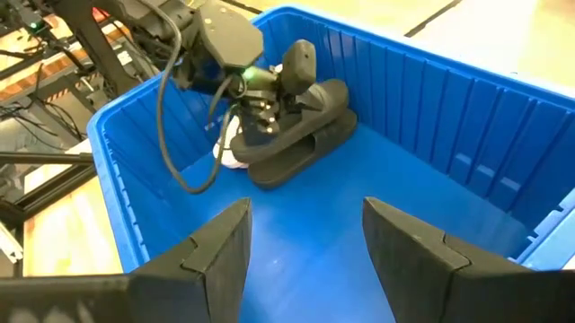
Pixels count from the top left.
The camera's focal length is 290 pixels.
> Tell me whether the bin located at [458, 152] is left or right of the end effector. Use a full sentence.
For alignment with the bin, the direction of travel is right.
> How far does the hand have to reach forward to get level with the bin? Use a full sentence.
The forward offset of the bin from the gripper's fingertips along the gripper's pointing direction is 30.7 centimetres.
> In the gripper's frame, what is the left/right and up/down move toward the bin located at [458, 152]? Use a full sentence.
The alignment correction needed for the bin located at [458, 152] in the tool frame is 24.1 centimetres right and 8.2 centimetres down.
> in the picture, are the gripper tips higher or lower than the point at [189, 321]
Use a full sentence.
The gripper tips are higher in the picture.
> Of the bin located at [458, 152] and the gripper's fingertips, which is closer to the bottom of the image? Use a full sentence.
The gripper's fingertips are nearer the bottom of the image than the bin located at [458, 152].
